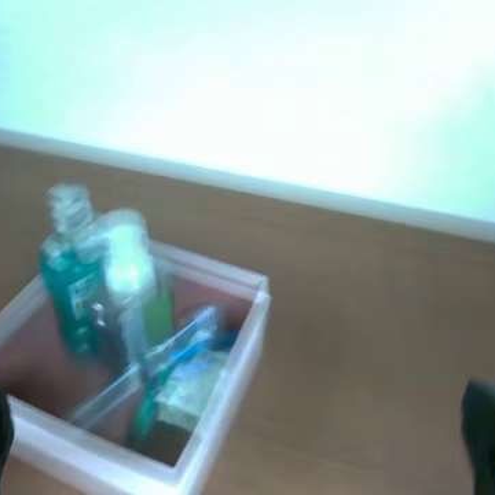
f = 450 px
- Give the straight-line distance between the green mouthwash bottle at (72,270) and the tool tip. Report lengths in cm. Tell me briefly.
- Looks like 32.2 cm.
